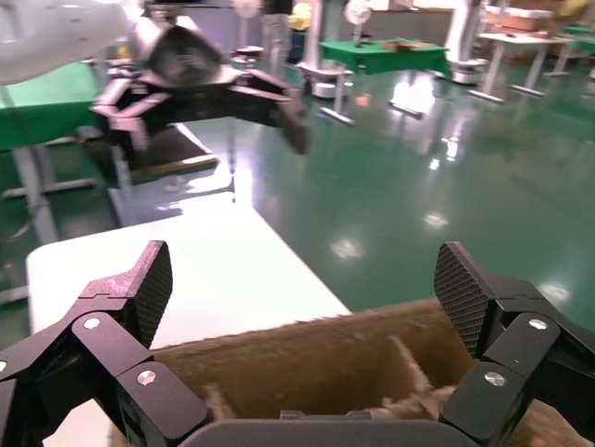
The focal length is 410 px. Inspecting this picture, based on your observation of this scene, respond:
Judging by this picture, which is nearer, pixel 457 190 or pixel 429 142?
pixel 457 190

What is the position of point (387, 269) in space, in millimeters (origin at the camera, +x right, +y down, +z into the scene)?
(465, 241, 2143)

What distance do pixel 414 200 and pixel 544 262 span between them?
853mm

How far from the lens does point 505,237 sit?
8.209 feet

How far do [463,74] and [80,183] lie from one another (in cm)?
575.4

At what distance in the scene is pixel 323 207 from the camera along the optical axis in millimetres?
2652

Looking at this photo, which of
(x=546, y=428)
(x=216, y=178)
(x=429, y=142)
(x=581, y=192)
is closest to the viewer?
(x=546, y=428)

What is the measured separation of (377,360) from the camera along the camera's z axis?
0.493 meters

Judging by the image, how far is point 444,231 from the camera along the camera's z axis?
250.2 cm

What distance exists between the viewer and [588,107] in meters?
5.378

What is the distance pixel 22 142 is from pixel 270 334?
1269 mm

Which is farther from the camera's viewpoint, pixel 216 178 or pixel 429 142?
pixel 429 142

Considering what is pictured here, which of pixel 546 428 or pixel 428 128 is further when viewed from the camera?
pixel 428 128

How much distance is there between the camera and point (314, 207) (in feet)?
8.674

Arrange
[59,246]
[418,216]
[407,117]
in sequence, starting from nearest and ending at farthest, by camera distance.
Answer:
[59,246]
[418,216]
[407,117]

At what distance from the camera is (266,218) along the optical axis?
8.118 feet

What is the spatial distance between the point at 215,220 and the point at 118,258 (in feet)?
0.946

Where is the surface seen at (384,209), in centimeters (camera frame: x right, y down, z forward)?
(56.4, -9.4, 269.0)

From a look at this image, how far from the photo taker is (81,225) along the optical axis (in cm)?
210.6

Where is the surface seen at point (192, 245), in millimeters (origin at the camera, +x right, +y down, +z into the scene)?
(-267, 56, 1020)

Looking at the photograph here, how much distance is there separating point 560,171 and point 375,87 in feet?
8.780

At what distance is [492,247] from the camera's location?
2399 millimetres

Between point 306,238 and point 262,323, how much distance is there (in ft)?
4.952
